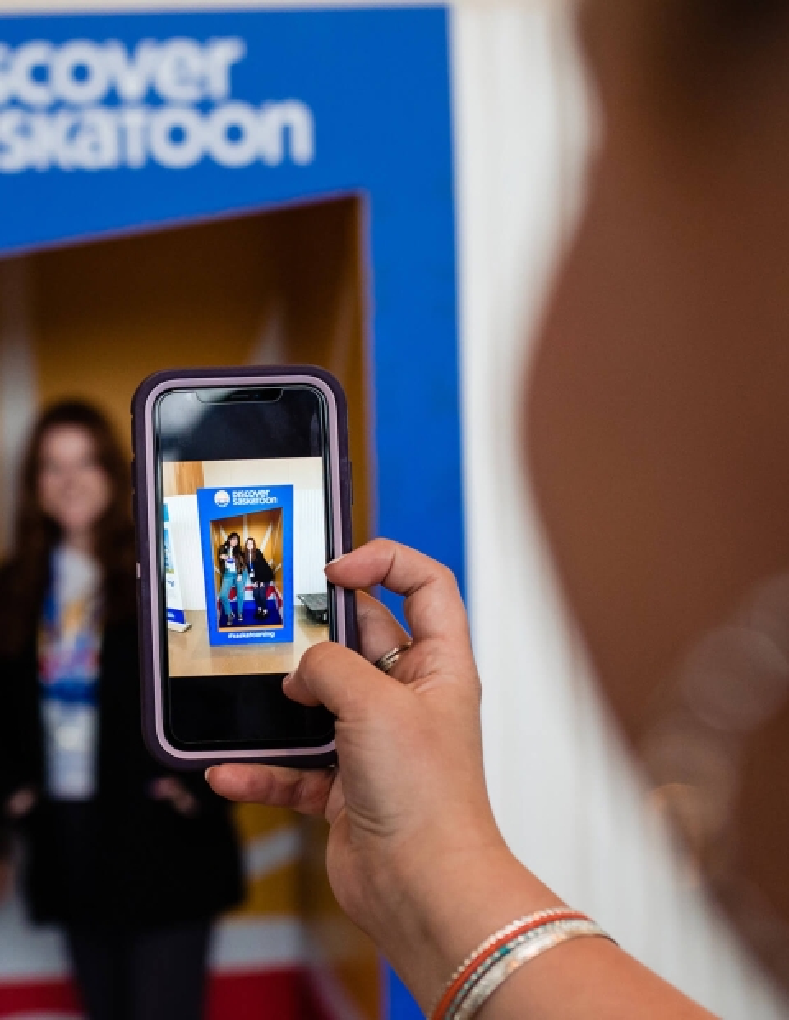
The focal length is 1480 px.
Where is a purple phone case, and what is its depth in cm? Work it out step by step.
Location: (148, 550)
Edge pixels: (204, 767), (247, 366)
Size in the image = √((247 - 204)² + (767 - 366)²) = 403 px
True size ≈ 15.8 cm
Distance from the camera = focal length · true size / size in the image = 1480 · 15.8 / 403 = 58.0 cm
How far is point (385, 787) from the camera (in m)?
0.52
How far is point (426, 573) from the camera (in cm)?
56.3
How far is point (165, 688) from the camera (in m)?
0.58
